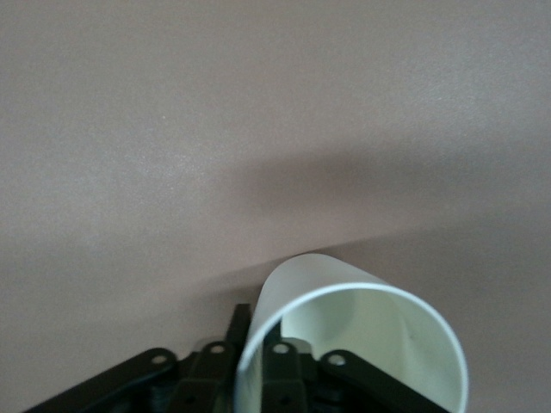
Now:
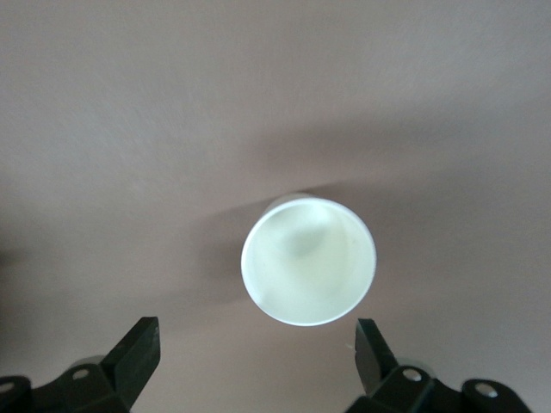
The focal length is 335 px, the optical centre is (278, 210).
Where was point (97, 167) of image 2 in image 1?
[36, 214]
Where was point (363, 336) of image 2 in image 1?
on the gripper
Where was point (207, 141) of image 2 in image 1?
[187, 179]
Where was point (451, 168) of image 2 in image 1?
[534, 216]
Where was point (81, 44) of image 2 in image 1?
[18, 49]
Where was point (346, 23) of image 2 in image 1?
[379, 18]
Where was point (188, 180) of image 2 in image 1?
[160, 232]
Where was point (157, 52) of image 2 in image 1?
[120, 60]
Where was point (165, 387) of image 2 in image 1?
out of view
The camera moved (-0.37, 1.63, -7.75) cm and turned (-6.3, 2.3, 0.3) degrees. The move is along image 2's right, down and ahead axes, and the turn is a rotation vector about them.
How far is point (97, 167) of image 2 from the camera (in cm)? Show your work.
In image 1: (36, 214)
Lens distortion: small
With the camera's turn undone = (36, 214) rotated by (6.3, -2.3, -0.3) degrees = (14, 178)
Disparity in x = 14 − 97 = -83 px
Pixels from centre = 14 − 278 = -264 px
Depth = (focal length × move right − pixels from centre × move ahead) / disparity = (335 × (-0.37) − (-264) × (-7.75)) / (-83) = (-123.95 − 2046) / (-83) = -2169.95 / (-83) = 26.1 cm
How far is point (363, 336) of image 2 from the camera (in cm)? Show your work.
In image 1: it moves with the camera, so can't triangulate
Depth by eye ≈ 13.4 cm
